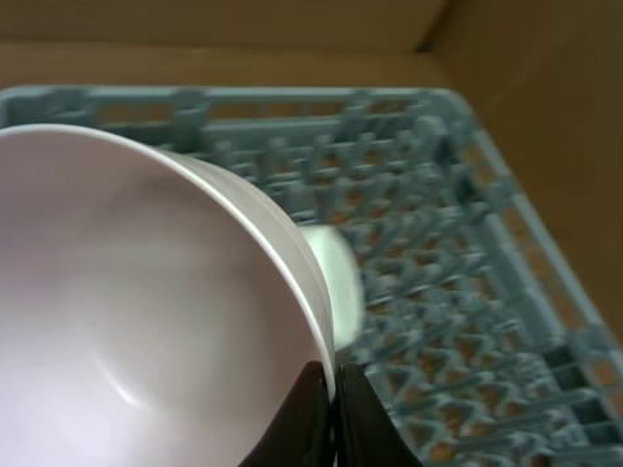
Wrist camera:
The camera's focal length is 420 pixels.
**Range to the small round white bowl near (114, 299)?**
Its depth is about 145 millimeters.

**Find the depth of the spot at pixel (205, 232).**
Looks like 134 millimeters.

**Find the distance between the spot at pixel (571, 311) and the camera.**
It's about 437 millimeters away.

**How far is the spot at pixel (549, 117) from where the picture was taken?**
Roughly 597 millimeters.

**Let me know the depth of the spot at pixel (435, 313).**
I'd estimate 449 millimeters.

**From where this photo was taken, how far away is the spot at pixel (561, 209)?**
Roughly 606 millimeters from the viewpoint.

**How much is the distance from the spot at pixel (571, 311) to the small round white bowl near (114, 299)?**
The distance is about 457 millimeters.

